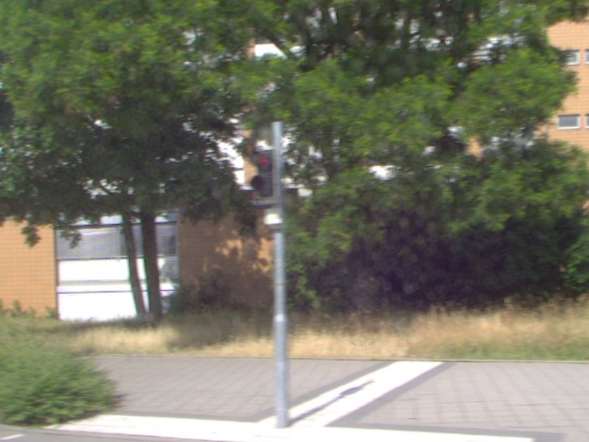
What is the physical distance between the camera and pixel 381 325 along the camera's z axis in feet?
62.9

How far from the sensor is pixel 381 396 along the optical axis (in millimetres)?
9898

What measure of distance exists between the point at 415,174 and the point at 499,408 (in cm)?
721

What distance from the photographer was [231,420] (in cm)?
885

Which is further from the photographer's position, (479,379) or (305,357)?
(305,357)

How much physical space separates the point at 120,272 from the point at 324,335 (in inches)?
699

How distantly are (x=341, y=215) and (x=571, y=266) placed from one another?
1017cm

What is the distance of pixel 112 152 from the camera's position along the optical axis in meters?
16.1

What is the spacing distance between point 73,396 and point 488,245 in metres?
15.7

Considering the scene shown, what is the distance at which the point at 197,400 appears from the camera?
10.4 meters

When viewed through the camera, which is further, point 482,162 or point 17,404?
point 482,162

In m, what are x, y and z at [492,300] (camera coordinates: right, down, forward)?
(6.99, 2.65, 24.41)

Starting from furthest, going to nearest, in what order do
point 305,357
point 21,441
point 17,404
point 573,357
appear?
point 305,357, point 573,357, point 17,404, point 21,441

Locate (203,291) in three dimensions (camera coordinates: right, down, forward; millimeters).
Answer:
(-3897, 2973, 30965)

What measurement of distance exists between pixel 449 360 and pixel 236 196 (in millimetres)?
5709

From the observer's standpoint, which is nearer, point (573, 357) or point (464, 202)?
point (573, 357)

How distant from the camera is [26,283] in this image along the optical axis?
33.2m

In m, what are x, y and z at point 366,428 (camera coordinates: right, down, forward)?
(0.84, 2.33, 8.06)

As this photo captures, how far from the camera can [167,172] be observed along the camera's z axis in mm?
15294

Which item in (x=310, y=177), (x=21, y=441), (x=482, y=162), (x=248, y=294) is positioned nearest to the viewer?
(x=21, y=441)

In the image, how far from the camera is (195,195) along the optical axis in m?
15.3

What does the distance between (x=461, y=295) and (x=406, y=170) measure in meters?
10.3

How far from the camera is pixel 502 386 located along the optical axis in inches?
407
